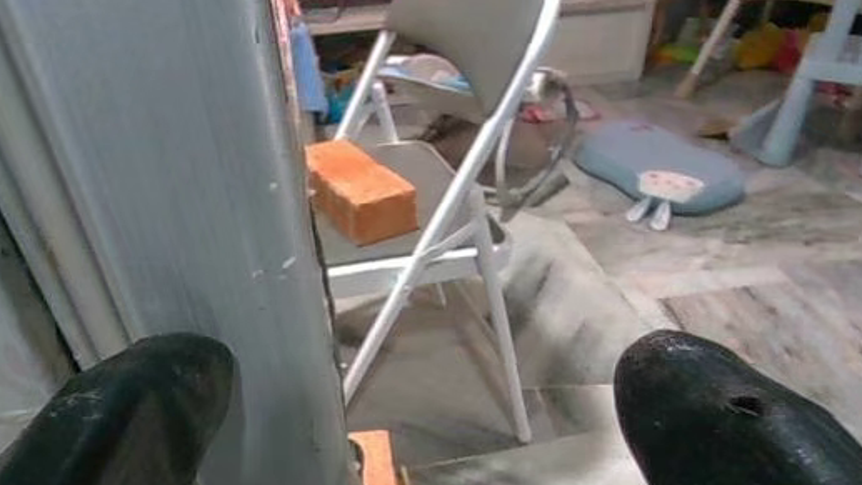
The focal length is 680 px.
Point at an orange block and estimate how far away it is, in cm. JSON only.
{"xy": [365, 199], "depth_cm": 85.6}
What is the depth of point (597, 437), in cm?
109.6
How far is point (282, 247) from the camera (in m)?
0.111
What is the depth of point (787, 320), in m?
1.291
